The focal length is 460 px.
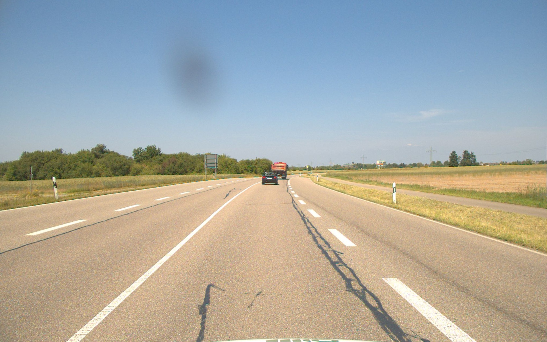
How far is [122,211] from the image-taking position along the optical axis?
16.9 m

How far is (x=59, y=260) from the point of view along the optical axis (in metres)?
7.80

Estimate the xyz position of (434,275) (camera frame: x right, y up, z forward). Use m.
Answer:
(2.36, -1.54, 6.95)

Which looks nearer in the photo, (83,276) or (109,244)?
(83,276)

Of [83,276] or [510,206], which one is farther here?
[510,206]

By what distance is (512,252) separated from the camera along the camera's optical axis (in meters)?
9.12

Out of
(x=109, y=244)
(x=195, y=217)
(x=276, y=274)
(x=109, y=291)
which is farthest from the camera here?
(x=195, y=217)

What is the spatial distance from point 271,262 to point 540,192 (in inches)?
793

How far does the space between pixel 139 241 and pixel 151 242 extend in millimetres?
423

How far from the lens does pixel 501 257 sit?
850cm

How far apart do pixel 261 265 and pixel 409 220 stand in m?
8.64

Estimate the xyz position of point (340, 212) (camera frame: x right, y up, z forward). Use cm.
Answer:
(239, -160, 1746)

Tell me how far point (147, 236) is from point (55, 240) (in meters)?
1.90

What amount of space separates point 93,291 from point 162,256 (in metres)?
2.30

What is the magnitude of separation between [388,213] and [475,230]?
5068 millimetres

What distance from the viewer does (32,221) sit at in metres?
13.2

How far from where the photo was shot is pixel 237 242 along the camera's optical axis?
32.7 feet

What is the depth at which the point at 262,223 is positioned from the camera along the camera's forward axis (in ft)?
44.1

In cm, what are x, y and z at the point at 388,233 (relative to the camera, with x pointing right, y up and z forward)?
(279, -158, 1160)

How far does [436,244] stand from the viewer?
9.91 m

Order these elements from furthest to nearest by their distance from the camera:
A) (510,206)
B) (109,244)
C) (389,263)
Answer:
(510,206) > (109,244) > (389,263)

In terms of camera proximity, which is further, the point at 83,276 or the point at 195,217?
the point at 195,217

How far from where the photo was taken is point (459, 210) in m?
19.5
